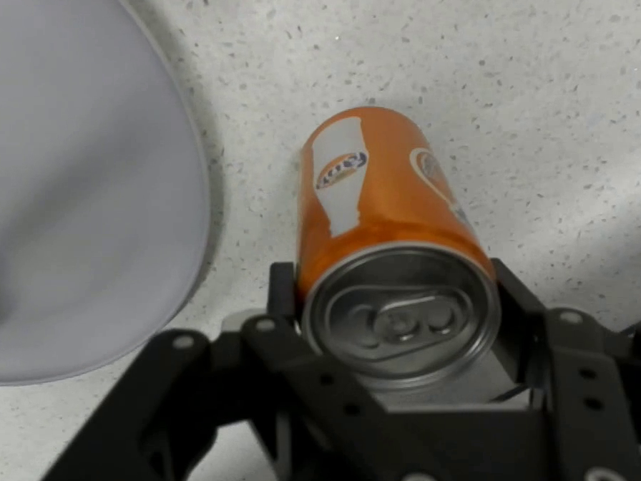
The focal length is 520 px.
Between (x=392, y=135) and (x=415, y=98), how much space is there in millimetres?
47

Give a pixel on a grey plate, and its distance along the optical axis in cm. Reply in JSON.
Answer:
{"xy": [99, 69], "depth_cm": 21.0}

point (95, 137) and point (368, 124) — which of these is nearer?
point (368, 124)

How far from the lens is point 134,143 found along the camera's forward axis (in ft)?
0.749

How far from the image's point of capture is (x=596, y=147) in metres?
0.252

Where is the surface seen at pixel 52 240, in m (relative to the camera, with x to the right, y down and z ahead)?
(-0.136, 0.000, 0.257)

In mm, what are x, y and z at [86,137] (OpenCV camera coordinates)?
(-104, -46, 227)

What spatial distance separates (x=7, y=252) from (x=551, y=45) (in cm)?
27.4

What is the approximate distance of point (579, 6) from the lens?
0.216 m

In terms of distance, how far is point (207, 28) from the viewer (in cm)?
21.0

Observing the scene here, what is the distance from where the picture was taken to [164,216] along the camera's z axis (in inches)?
9.78

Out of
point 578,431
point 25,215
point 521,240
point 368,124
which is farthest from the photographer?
point 521,240

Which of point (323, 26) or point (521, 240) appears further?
point (521, 240)

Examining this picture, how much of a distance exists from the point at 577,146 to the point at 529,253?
6.2 centimetres

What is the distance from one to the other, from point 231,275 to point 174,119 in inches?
3.76

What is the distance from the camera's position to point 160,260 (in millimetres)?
262

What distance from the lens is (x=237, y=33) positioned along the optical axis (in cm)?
21.2

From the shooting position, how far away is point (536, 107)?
23.9 cm

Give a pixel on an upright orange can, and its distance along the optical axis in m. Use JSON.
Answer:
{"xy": [385, 190], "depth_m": 0.160}
